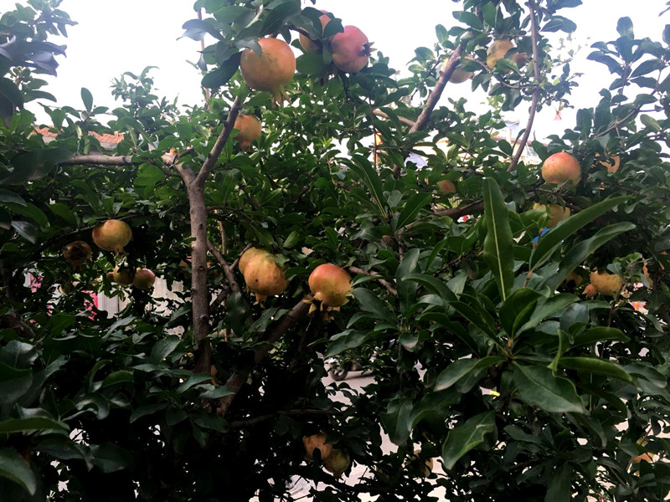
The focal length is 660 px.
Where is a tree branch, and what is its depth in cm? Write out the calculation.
Position in the image: (262, 352)
Endpoints: (216, 412), (304, 301)
Apparent size = sqrt((304 - 216)**2 + (412 - 301)**2) = 142 px
True size ~ 24.3 cm
Distance from the camera = focal length * true size / apparent size = 660 * 24.3 / 142 = 112.9 cm
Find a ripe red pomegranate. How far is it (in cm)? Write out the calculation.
Position in the image: (269, 68)
Endpoints: (266, 38), (273, 104)
Apparent size = sqrt((273 - 266)**2 + (104 - 38)**2) = 66 px
True size ~ 9.4 cm
Distance from the camera = focal length * true size / apparent size = 660 * 9.4 / 66 = 94.0 cm
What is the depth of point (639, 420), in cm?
114.6
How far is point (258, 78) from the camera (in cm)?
94.8
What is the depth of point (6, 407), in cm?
67.7
